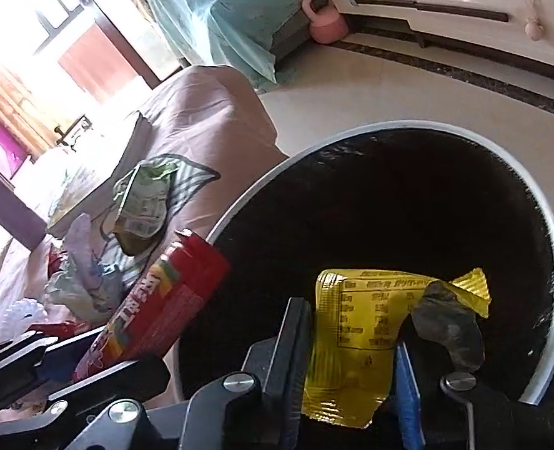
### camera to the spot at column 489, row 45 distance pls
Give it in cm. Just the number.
85.8

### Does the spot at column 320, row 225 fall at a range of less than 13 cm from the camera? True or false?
False.

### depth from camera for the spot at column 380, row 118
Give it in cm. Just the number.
107.1

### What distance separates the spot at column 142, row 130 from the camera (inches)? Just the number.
21.0

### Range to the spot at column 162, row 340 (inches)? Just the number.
5.9

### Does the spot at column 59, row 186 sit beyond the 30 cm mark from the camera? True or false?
True.

